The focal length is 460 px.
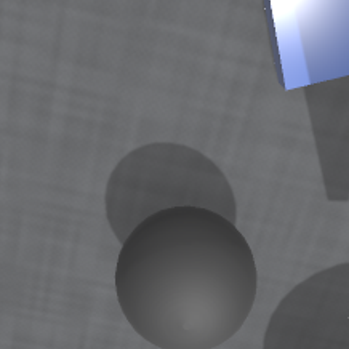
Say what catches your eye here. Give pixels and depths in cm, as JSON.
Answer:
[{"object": "ball", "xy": [186, 279], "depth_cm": 11.3}]

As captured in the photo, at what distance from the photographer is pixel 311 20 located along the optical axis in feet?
0.374

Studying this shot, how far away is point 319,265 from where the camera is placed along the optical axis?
15.4 centimetres

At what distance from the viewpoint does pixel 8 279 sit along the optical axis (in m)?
0.158

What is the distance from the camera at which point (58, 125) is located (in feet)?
0.445
